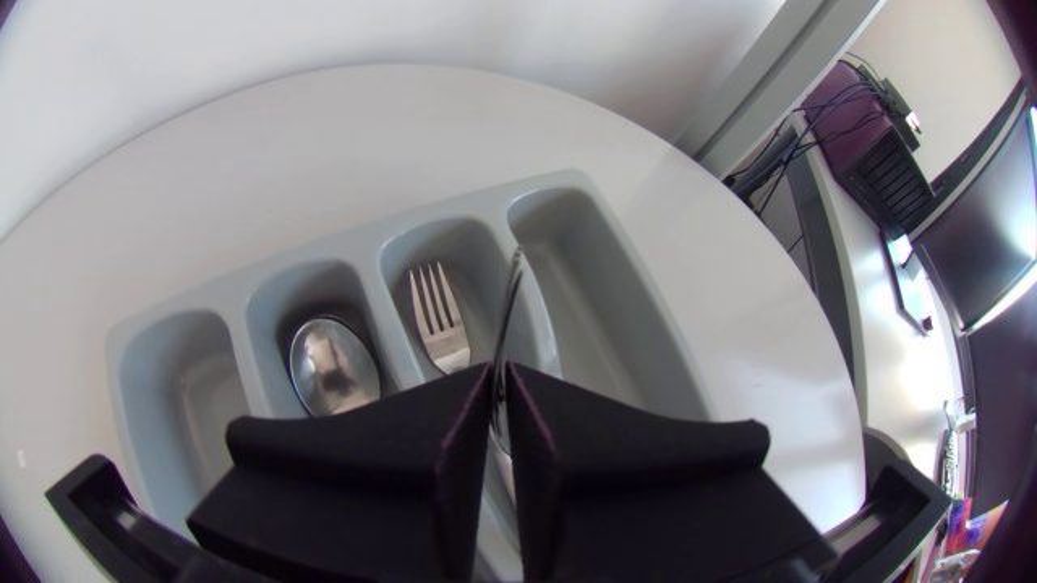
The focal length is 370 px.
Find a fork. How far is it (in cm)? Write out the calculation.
Position in the image: (438, 314)
Endpoints: (416, 326), (457, 311)
Apparent size = √((457 − 416)² + (326 − 311)²) = 44 px
Real size ≈ 2.3 cm
Depth = focal length × real size / apparent size = 370 × 2.3 / 44 = 19.3 cm
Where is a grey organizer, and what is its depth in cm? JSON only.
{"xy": [196, 353], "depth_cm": 14.1}
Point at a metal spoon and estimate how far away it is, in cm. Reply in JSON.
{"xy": [332, 370], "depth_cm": 15.7}
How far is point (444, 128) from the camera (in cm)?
27.8
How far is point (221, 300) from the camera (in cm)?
12.5
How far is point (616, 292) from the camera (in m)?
0.204
